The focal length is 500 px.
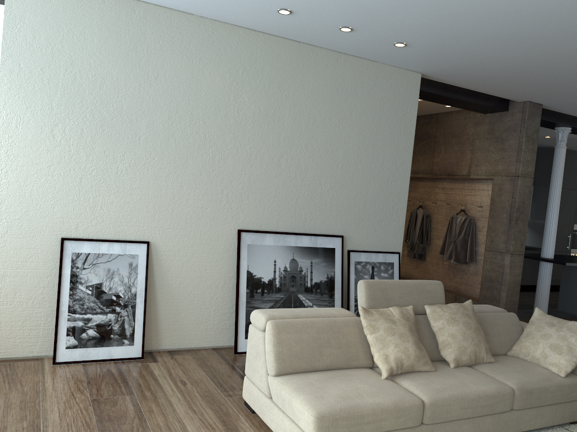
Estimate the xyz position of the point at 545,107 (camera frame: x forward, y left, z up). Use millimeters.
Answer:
(6664, -3430, 1446)

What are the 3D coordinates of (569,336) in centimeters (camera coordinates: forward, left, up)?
(381, -215, -92)

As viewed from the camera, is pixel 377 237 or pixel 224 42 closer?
pixel 224 42

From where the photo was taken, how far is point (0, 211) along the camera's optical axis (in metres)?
3.83

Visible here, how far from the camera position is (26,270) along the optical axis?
394cm

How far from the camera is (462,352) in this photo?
3637 millimetres

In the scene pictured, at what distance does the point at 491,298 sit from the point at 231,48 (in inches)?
184

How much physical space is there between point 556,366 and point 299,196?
2.62m

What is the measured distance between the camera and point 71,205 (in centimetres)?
405

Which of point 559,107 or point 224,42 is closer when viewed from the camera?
point 224,42

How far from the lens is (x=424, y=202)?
8088mm

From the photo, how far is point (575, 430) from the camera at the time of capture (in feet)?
11.9

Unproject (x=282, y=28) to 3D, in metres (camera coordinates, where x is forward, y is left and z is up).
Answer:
(4.52, 0.06, 1.69)

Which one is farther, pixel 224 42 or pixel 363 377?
pixel 224 42

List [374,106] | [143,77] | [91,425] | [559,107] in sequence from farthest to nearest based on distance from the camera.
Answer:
[559,107]
[374,106]
[143,77]
[91,425]

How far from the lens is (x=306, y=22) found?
4.28 meters

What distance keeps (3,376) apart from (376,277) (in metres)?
3.55

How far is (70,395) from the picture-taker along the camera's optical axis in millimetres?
3414

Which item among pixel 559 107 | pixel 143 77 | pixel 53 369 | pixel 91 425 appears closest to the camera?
pixel 91 425

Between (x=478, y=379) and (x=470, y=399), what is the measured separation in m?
0.28

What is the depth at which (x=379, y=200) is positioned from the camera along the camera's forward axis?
5439 mm

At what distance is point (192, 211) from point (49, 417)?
2.01 metres

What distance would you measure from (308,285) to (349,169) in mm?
1282
